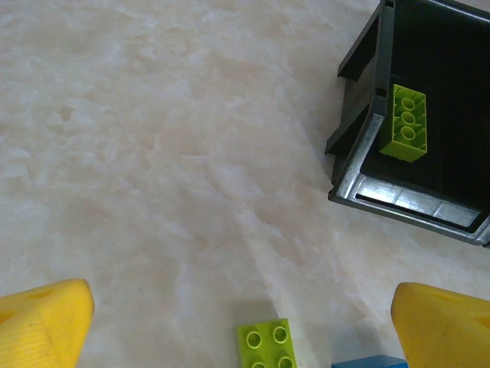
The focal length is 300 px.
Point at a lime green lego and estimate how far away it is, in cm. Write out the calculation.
Pixel: (266, 344)
Endpoints: (238, 350), (292, 342)
Apparent size = sqrt((292 - 238)**2 + (350 - 342)**2) = 55 px
True size ~ 3.2 cm
Distance from the camera = focal length * true size / apparent size = 300 * 3.2 / 55 = 17.5 cm
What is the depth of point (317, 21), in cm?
32.4
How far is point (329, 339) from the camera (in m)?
0.202
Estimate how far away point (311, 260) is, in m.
0.221
